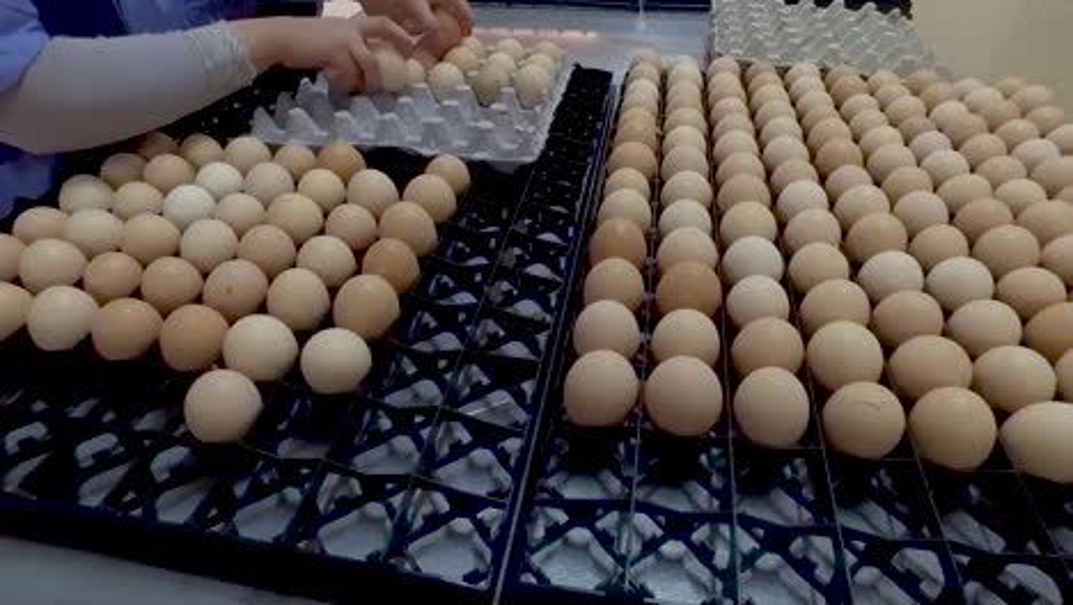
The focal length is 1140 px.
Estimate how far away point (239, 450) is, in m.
0.687
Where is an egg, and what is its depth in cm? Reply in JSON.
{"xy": [952, 429], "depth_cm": 67.2}
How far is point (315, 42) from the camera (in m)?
0.966
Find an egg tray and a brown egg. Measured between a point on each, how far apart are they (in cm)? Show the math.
Egg tray: at (413, 122), depth ≈ 96.9 cm
Brown egg: at (929, 365), depth ≈ 71.2 cm
Difference across the image ≈ 39.8 cm
Depth difference = 96.9 - 71.2 = 25.7 cm
Straight-line distance = √(difference across the image² + depth difference²) = √(39.8² + 25.7²) = 47.4 cm
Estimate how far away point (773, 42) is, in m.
1.189
